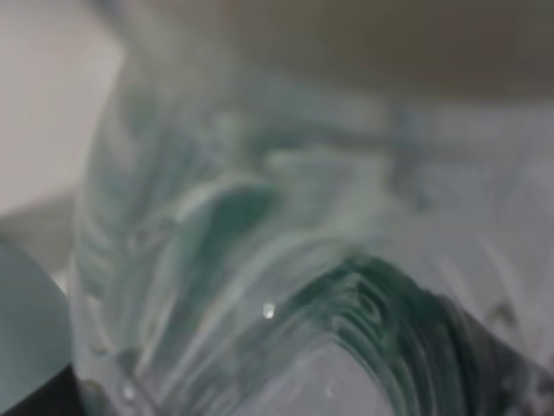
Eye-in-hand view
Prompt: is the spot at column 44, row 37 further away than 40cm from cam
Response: Nope

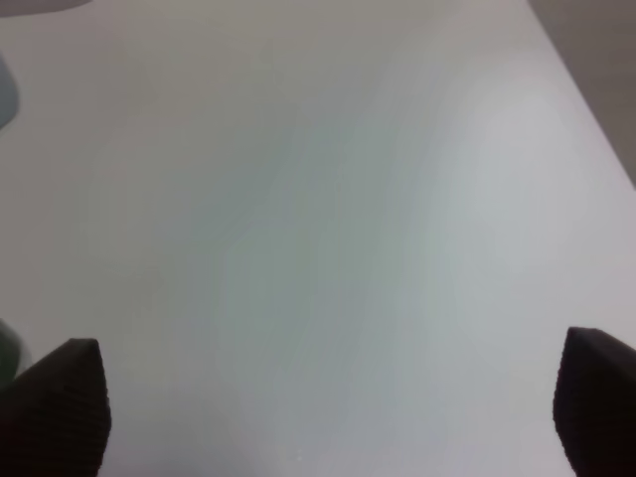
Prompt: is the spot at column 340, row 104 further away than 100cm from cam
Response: Nope

